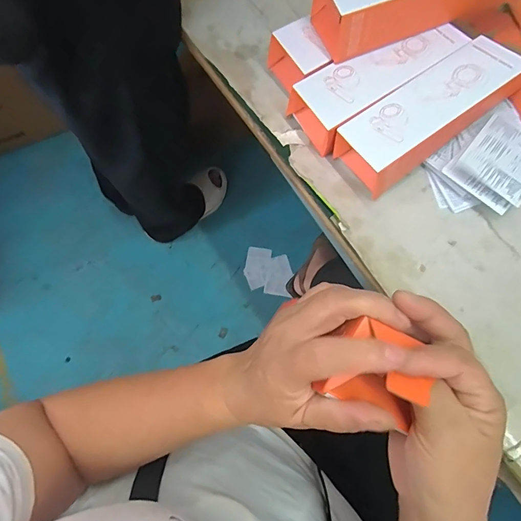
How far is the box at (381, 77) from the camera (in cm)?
41.9
